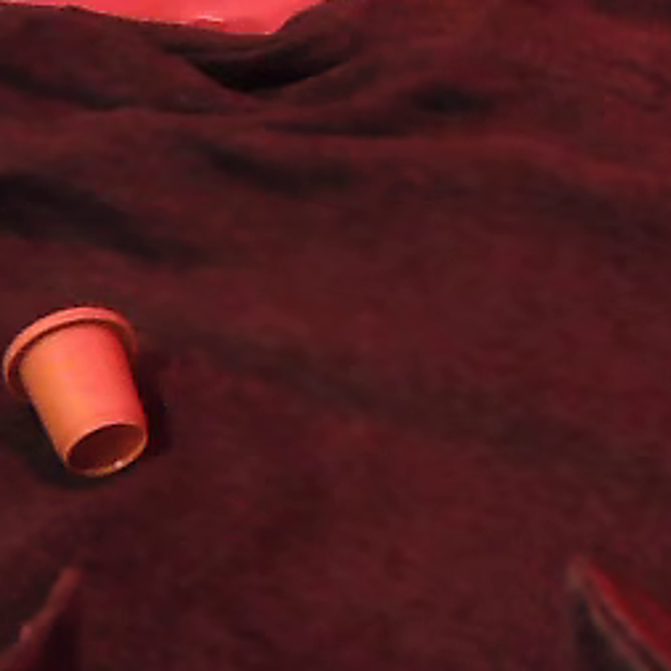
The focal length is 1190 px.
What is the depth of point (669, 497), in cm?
27.3
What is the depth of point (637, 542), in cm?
26.2
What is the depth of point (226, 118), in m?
0.362
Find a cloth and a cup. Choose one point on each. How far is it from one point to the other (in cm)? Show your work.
Cloth: at (664, 274), depth ≈ 32.2 cm
Cup: at (67, 362), depth ≈ 26.5 cm
Gap across the image ≈ 15.2 cm
Depth gap = 32.2 - 26.5 = 5.7 cm
Total distance = sqrt(gap across the image^2 + depth gap^2) = sqrt(15.2^2 + 5.7^2) = 16.2 cm
